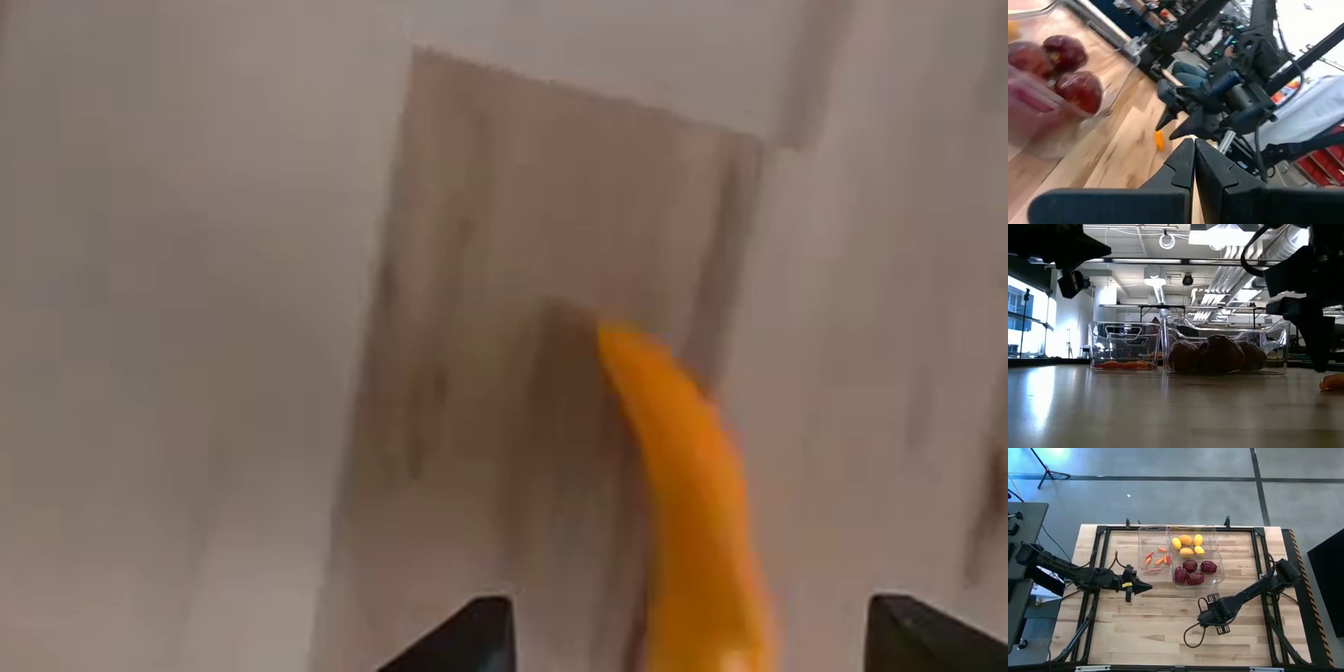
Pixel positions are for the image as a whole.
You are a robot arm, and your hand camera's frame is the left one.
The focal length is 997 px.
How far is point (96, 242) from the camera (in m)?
0.11
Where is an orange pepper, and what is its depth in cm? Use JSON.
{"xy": [688, 548], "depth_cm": 12.3}
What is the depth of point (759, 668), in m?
0.13
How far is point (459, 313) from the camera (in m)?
0.12
